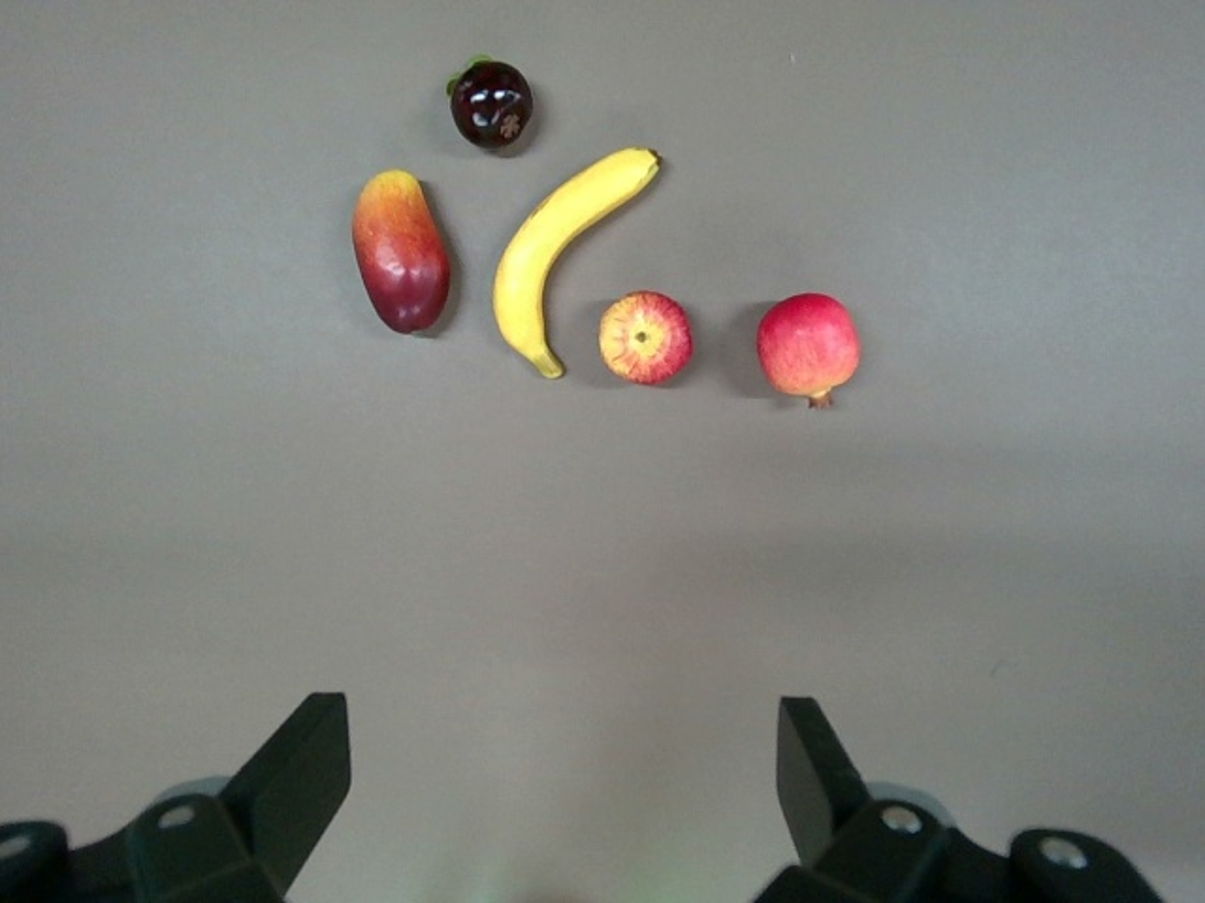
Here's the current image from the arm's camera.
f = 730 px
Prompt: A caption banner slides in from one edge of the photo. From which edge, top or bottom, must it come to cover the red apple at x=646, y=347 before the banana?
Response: bottom

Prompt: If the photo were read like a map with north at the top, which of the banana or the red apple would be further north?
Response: the banana

